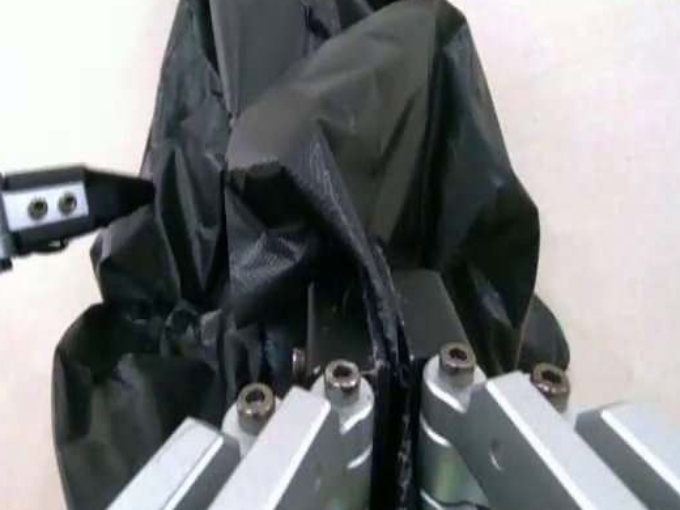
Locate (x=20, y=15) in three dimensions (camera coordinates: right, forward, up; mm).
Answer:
(-249, 314, 140)

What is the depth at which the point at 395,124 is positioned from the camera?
12.9 centimetres

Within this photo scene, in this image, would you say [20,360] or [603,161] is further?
[20,360]

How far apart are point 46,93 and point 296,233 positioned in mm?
313

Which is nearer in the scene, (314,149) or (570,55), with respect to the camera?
(314,149)

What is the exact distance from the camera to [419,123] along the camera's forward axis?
0.442 feet

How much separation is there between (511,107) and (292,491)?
0.809ft

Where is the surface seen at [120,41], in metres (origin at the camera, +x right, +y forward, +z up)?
(-0.162, 0.303, 0.118)

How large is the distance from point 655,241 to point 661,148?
0.040 metres

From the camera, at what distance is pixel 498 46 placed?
259 millimetres

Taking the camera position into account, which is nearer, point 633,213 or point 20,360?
point 633,213

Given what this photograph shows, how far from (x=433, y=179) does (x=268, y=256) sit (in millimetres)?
61

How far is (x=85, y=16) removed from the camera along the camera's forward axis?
305 millimetres

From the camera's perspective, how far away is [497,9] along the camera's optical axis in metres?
0.255

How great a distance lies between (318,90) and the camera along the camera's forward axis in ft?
0.403

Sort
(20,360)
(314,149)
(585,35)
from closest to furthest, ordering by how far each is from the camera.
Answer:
(314,149)
(585,35)
(20,360)

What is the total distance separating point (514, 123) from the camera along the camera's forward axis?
0.266 metres

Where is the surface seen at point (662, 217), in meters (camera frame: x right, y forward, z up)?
(0.187, 0.255, 0.016)

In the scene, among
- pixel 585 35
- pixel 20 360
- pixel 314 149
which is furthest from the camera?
pixel 20 360

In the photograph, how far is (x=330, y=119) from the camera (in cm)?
11.7

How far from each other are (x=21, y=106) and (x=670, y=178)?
0.458 meters

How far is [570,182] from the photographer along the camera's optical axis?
10.37 inches

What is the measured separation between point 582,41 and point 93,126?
33.9 centimetres
